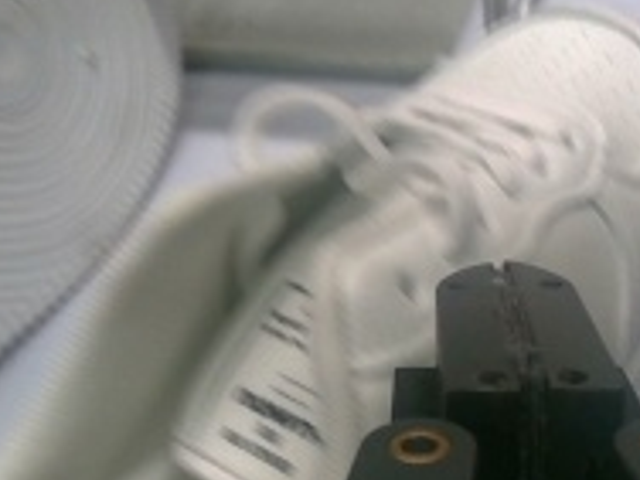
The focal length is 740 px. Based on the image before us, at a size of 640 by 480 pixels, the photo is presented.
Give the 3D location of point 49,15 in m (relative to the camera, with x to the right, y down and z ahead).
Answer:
(-0.088, -0.074, 0.267)

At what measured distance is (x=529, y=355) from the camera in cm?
8.4

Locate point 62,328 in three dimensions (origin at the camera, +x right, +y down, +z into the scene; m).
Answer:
(-0.089, 0.032, 0.276)

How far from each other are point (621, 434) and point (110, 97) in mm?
255

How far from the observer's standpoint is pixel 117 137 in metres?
0.295

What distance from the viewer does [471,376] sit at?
0.263 feet

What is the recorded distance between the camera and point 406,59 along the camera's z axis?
1.071 ft

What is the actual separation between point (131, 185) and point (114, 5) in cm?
6.6

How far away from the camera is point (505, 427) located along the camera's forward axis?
7.7 centimetres

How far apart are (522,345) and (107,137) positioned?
234 millimetres

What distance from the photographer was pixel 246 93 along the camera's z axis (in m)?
0.343

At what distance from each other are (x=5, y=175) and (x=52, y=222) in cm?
2.5

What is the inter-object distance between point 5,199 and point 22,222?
0.034ft

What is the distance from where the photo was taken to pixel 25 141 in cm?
26.3

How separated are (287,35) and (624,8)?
156 millimetres

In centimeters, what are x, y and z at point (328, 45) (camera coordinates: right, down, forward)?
(0.6, -8.9, 34.9)

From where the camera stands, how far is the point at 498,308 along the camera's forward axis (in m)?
0.097

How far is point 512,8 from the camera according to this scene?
1.109 ft
